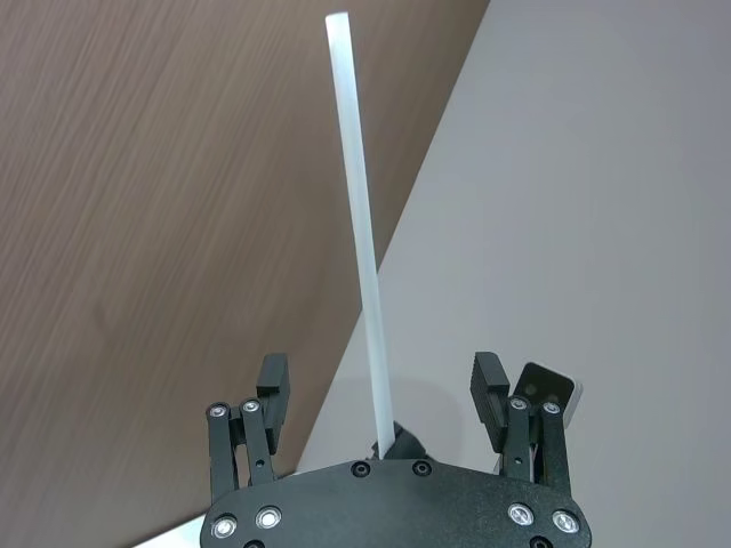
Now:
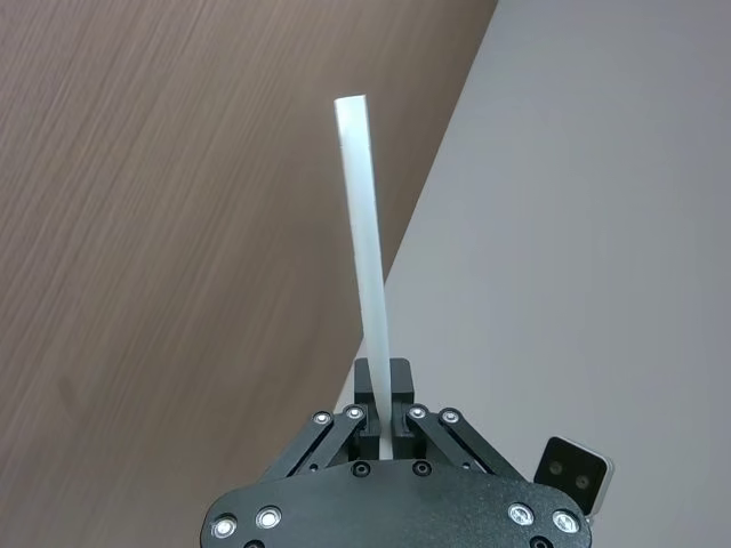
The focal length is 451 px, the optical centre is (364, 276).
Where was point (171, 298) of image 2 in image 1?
[186, 241]
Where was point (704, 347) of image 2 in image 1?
[690, 304]
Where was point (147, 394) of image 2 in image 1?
[165, 329]
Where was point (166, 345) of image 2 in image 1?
[181, 285]
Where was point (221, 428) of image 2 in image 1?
[231, 370]
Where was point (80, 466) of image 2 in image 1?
[107, 388]
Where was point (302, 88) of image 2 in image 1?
[305, 49]
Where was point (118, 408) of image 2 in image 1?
[139, 339]
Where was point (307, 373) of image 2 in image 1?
[312, 327]
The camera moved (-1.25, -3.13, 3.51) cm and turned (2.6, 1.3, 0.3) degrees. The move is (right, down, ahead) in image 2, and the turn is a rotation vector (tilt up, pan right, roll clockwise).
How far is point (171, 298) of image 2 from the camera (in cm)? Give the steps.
Match in image 1: (186, 241)
Lens distortion: small
Without the rotation = (186, 241) rotated by (-2.6, -1.3, -0.3) degrees = (174, 262)
Shift in y = 262 - 298 = -36 px
Pixels from centre = 262 - 276 = -14 px
Depth = (focal length * move down - pixels from centre * move ahead) / shift = (451 * (-3.13) - (-14) * 3.51) / (-36) = (-1411.63 - (-49.14)) / (-36) = -1362.49 / (-36) = 37.8 cm
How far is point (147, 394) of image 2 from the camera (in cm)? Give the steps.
Match in image 1: (165, 329)
Lens distortion: small
Without the rotation = (165, 329) rotated by (-2.6, -1.3, -0.3) degrees = (152, 352)
Shift in y = 352 - 394 = -42 px
Pixels from centre = 352 - 276 = 76 px
Depth = (focal length * move down - pixels from centre * move ahead) / shift = (451 * (-3.13) - 76 * 3.51) / (-42) = (-1411.63 - 266.76) / (-42) = -1678.39 / (-42) = 40.0 cm
